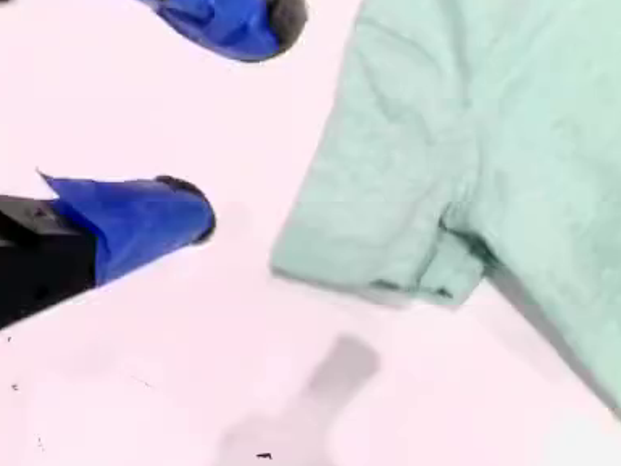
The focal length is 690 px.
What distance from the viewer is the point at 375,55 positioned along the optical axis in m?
0.217

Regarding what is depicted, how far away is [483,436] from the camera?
6.73 inches

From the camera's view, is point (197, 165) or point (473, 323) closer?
point (473, 323)

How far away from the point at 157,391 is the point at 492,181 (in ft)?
0.430

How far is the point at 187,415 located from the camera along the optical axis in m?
0.220

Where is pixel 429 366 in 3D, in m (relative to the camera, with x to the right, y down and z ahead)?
(0.031, 0.039, 0.183)

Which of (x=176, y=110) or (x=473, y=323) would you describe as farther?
(x=176, y=110)

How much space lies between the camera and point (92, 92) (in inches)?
11.97

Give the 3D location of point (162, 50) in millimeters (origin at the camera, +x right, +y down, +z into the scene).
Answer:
(-61, -83, 285)

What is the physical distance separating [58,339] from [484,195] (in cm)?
17.3

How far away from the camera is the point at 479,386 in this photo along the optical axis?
0.175 metres

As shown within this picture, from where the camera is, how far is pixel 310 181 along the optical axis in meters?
0.220

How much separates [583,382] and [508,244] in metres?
0.040

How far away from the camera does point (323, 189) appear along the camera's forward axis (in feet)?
0.711

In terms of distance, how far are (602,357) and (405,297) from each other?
0.051 m

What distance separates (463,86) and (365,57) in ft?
0.120

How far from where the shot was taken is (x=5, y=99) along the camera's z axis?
34.2 cm

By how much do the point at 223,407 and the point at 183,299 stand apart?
0.045m

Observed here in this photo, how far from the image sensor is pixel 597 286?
0.167 meters

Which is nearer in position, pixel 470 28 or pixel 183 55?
pixel 470 28

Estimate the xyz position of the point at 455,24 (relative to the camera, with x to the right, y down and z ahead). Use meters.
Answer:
(0.041, -0.066, 0.203)
